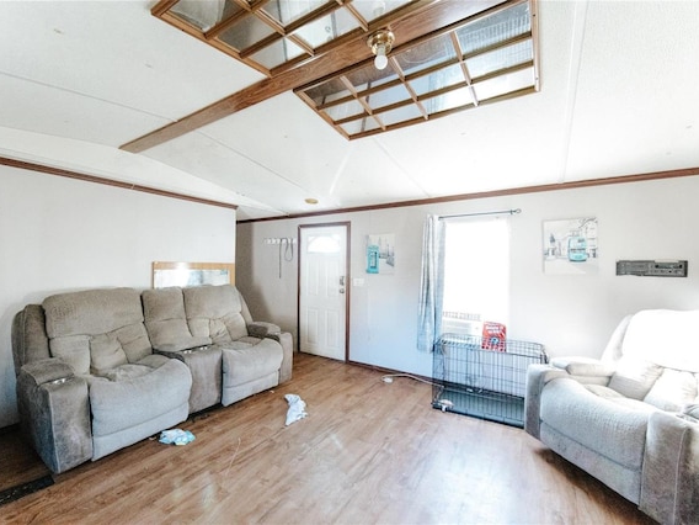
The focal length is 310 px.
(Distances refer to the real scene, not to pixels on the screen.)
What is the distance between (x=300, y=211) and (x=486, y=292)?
9.21 feet

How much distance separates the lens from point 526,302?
3281 mm

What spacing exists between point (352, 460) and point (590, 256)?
9.20 ft

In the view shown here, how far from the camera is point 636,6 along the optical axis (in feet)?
4.09

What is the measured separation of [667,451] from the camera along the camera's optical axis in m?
1.60

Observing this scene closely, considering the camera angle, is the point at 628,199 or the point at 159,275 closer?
the point at 628,199

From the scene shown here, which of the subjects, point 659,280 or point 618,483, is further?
point 659,280

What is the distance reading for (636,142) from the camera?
2.25 m

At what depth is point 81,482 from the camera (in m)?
1.90

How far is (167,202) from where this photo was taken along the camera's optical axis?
3696 mm

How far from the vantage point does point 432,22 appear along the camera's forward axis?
1430 millimetres

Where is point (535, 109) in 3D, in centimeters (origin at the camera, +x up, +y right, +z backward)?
(95, 114, -194)

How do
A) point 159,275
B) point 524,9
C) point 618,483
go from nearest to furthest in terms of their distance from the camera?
point 524,9 → point 618,483 → point 159,275

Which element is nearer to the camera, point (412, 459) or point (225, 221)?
point (412, 459)

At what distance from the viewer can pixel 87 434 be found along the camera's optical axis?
6.54 feet

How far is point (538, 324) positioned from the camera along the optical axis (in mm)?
3223

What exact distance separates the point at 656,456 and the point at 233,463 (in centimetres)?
248

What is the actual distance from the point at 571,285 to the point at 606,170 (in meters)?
1.07

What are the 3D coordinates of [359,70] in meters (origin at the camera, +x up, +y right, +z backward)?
(1.14, 0.06, -1.83)

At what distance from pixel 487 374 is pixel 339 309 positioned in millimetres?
2031

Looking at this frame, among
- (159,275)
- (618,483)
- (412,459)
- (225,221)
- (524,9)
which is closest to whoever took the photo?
(524,9)

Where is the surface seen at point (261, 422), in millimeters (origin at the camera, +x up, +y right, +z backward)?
(-1410, -786, -2695)

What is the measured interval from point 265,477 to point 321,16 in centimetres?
263
